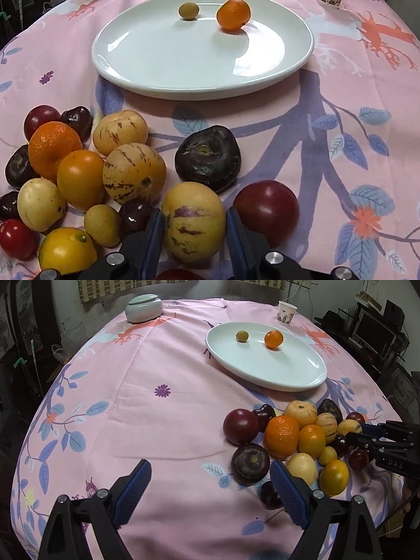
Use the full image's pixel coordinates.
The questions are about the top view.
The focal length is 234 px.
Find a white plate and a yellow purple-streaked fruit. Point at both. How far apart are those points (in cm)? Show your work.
White plate: at (161, 60), depth ~ 24.3 cm
Yellow purple-streaked fruit: at (193, 234), depth ~ 10.5 cm
Offset in the image plane ~ 14.8 cm
Depth offset = 24.3 - 10.5 = 13.8 cm
Total distance = sqrt(offset in the image plane**2 + depth offset**2) = sqrt(14.8**2 + 13.8**2) = 20.2 cm
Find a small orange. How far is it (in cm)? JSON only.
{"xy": [233, 14], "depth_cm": 24.1}
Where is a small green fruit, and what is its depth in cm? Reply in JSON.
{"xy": [188, 11], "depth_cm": 28.3}
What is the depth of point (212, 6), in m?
0.30
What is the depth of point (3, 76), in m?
0.30
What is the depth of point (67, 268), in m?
0.10
